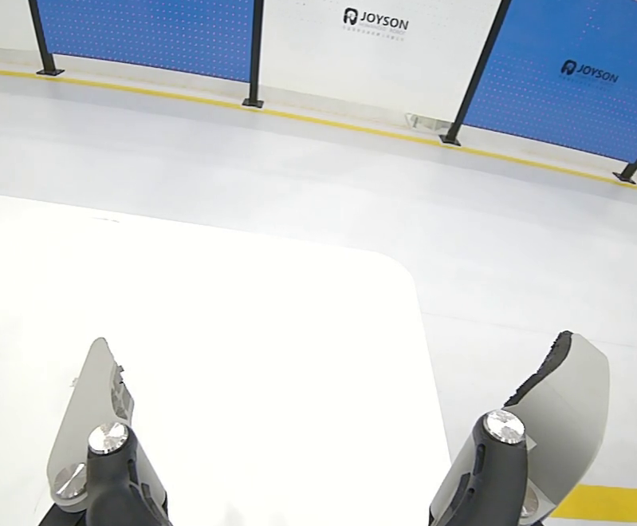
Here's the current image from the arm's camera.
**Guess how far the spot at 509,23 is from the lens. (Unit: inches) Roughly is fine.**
The spot at 509,23 sits about 95 inches away.

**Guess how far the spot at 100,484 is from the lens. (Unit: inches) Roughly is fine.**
The spot at 100,484 sits about 3 inches away.

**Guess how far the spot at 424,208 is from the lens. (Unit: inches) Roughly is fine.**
The spot at 424,208 sits about 80 inches away.

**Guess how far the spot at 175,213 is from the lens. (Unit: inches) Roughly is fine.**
The spot at 175,213 sits about 65 inches away.

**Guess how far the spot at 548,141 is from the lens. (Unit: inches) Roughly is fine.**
The spot at 548,141 sits about 111 inches away.

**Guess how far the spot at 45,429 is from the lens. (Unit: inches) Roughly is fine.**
The spot at 45,429 sits about 10 inches away.

